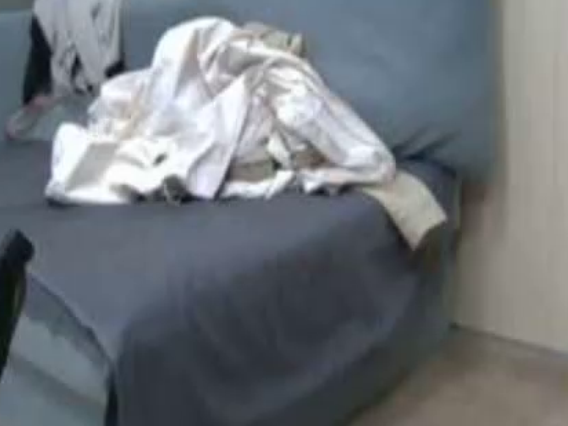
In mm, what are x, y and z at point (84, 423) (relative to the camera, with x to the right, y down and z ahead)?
(-258, 205, 848)

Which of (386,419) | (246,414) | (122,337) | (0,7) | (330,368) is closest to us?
(122,337)

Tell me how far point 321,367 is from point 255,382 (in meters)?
0.126

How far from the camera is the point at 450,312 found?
4.229ft

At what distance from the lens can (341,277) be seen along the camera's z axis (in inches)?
38.01

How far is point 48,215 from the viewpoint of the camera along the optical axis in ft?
3.471

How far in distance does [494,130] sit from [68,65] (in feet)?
3.652

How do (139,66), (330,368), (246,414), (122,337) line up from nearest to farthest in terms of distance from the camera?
1. (122,337)
2. (246,414)
3. (330,368)
4. (139,66)

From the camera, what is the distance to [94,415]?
2.692 feet

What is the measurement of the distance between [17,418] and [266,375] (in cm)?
43.4

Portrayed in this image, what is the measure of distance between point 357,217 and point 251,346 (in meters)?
0.247

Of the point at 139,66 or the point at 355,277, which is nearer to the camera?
the point at 355,277

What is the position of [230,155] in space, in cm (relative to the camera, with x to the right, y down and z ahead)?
(-8.6, -6.7, 108.1)

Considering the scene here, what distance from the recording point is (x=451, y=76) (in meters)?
1.129

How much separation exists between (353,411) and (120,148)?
51.0cm

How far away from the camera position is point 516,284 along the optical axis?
1225 mm

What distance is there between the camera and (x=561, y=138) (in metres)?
1.129

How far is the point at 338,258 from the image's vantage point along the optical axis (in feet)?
3.147

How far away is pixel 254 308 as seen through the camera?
0.854 meters

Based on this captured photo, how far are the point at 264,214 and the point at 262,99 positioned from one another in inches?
7.34

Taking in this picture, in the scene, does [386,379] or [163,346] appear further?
[386,379]

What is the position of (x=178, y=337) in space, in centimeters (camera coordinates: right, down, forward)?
(-12.2, 10.8, 76.7)

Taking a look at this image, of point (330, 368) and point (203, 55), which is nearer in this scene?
point (330, 368)
